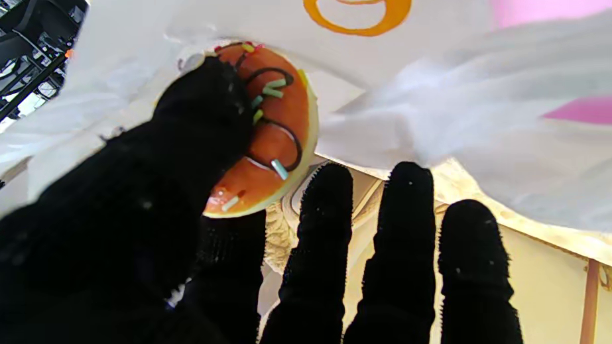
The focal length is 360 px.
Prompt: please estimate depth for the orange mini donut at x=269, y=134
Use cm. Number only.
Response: 9.9

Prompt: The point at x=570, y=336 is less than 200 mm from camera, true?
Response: No.

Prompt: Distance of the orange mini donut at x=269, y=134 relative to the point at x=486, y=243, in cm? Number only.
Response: 7.5

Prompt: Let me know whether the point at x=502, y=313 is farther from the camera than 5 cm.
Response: Yes.

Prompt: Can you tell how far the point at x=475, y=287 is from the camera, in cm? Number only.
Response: 11.1

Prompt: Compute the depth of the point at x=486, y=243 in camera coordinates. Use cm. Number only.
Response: 11.5

